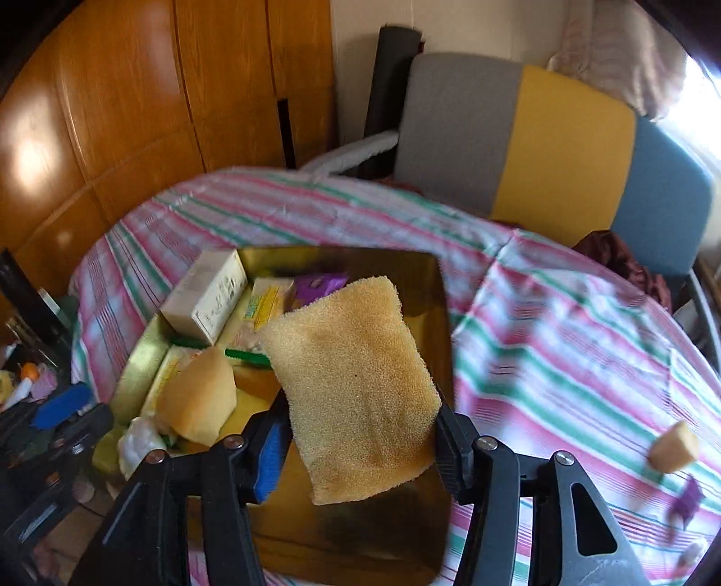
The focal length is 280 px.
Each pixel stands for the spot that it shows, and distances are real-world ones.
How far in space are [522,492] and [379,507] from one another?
135mm

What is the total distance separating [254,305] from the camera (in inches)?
10.17

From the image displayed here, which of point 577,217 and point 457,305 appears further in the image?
point 577,217

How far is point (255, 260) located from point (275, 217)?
0.161 meters

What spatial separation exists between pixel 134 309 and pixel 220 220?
22.4 cm

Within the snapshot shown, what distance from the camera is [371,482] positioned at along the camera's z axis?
8.8cm

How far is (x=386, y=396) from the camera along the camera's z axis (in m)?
0.095

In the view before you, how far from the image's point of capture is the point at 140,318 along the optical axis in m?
0.294

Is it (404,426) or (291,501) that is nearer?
(404,426)

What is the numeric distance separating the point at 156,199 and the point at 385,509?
87.7cm

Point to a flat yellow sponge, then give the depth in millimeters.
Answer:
(357, 382), 96 millimeters

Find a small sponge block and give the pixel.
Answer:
(674, 447)

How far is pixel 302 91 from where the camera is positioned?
897mm

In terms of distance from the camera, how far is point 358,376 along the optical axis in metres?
0.097

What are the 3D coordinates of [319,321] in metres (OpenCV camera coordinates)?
(-0.015, 0.002, 0.101)

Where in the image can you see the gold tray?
[431, 288]

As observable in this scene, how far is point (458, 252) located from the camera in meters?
0.339

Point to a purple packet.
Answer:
(686, 497)

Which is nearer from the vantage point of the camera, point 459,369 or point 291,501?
point 291,501

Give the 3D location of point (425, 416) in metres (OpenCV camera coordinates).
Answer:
(0.024, 0.036, 0.093)

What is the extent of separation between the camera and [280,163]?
3.392 feet
